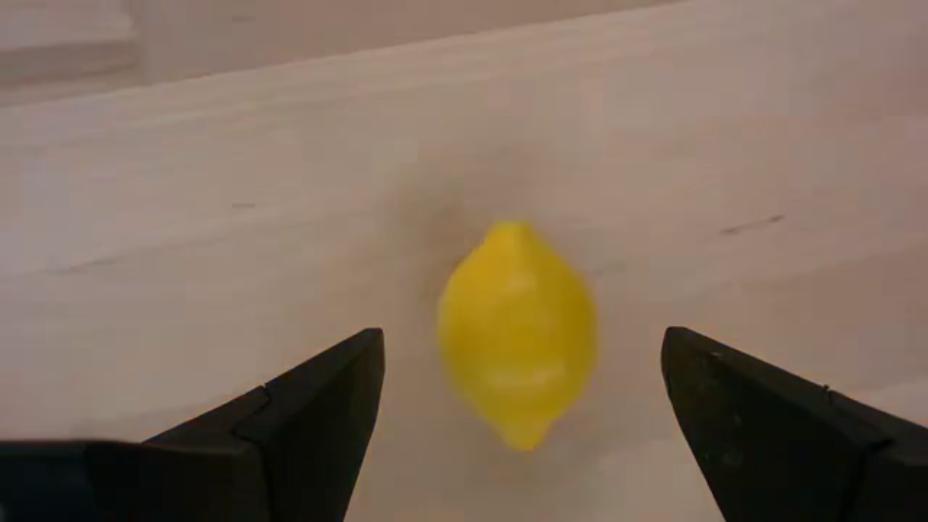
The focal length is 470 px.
fingertips to the lemon at <519, 332> under 20mm?
1. No
2. Yes
2.

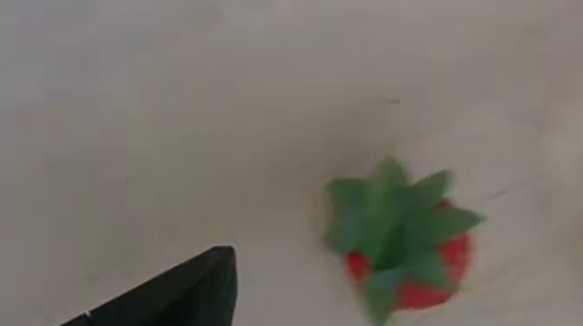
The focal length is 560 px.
fingertips to the strawberry at <400, 244> under 70mm?
1. Yes
2. No
1.

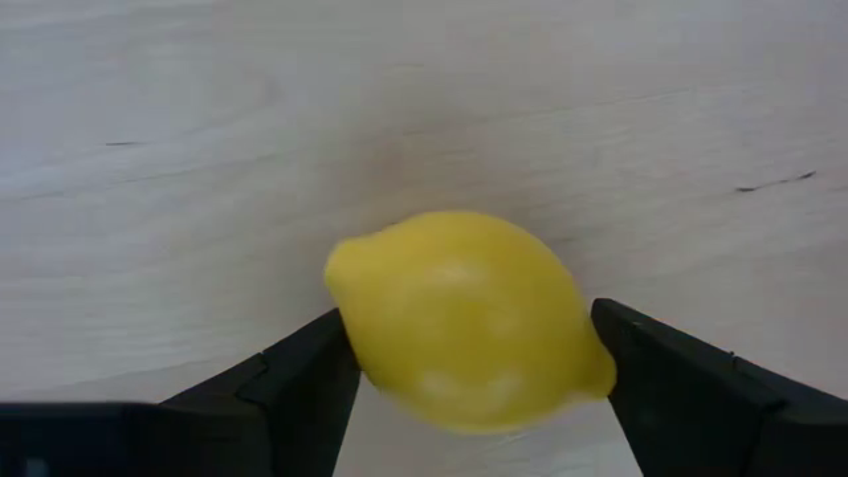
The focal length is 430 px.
fingertips to the yellow lemon at <464, 318> under 72mm?
1. Yes
2. No
1.

